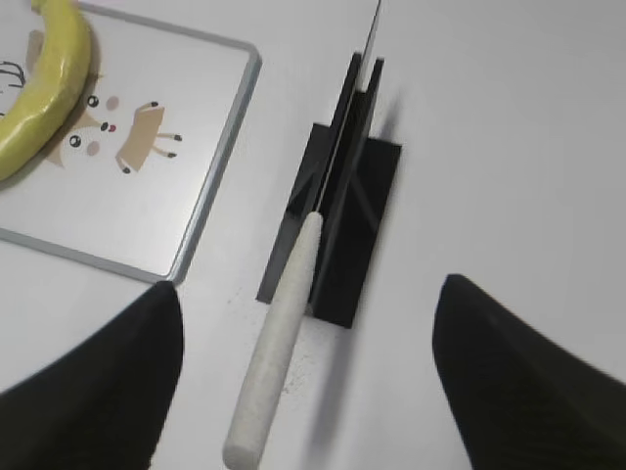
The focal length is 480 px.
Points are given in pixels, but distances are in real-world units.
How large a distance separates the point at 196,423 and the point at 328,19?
354 millimetres

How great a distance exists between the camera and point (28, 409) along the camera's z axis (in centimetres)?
7.0

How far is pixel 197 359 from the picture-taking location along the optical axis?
1.215 ft

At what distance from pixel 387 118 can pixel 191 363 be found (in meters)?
0.255

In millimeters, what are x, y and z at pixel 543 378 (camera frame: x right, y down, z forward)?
(36, 26, 77)

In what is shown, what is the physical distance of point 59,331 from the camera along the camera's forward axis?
37.7 centimetres

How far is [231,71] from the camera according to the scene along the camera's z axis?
1.386 ft

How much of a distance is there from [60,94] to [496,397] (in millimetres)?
412

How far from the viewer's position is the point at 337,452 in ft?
1.154

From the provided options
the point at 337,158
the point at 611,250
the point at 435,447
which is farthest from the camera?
the point at 611,250

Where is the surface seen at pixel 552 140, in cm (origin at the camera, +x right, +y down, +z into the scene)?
(19.7, -6.3, 40.2)

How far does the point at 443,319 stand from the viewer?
0.114m

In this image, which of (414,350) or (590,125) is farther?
(590,125)

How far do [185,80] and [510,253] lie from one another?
309mm

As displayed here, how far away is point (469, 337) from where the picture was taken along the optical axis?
0.101m

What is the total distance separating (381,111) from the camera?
0.414m

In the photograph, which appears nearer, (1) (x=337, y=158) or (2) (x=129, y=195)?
(1) (x=337, y=158)
